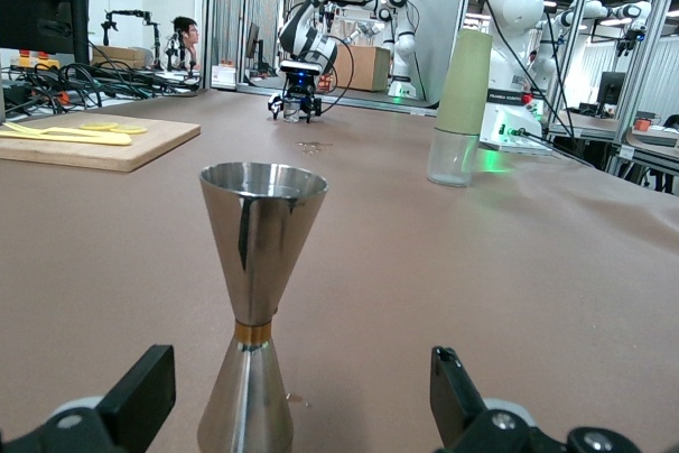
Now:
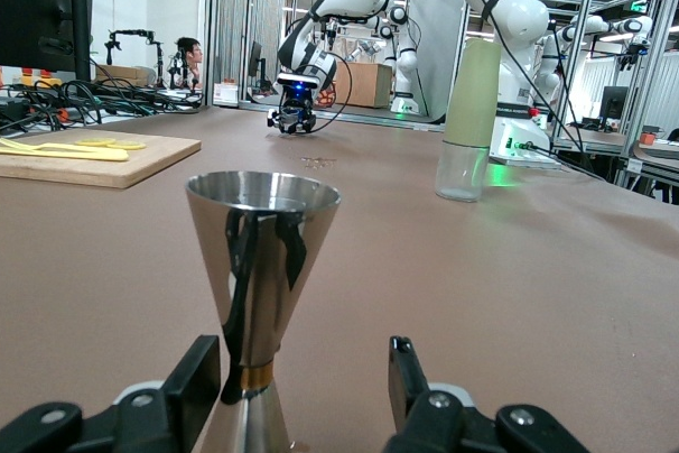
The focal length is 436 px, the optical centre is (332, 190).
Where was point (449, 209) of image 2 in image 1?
[440, 193]
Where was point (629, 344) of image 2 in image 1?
[592, 318]
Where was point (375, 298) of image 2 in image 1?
[365, 276]
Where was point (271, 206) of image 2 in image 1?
[270, 193]
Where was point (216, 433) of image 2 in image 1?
[224, 382]
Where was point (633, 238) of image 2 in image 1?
[613, 222]
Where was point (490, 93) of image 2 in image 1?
[480, 83]
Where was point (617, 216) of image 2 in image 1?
[601, 202]
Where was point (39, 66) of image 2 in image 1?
[37, 48]
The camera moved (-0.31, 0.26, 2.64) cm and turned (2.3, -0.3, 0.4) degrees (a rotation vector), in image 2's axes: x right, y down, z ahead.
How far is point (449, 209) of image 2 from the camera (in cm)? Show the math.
Match in image 1: (440, 193)
Lens distortion: small
Corrected for the turn = (440, 193) rotated by (-2.3, 0.3, -0.4) degrees = (443, 210)
Disparity in x = 443 − 449 = -6 px, too small to triangulate
Depth ≈ 60.5 cm
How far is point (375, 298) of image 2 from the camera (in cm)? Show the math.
Match in image 1: (365, 276)
Lens distortion: small
Corrected for the turn = (365, 276) rotated by (-2.3, 0.3, -0.4) degrees = (368, 294)
Disparity in x = 368 − 375 = -7 px, too small to triangulate
Depth ≈ 31.9 cm
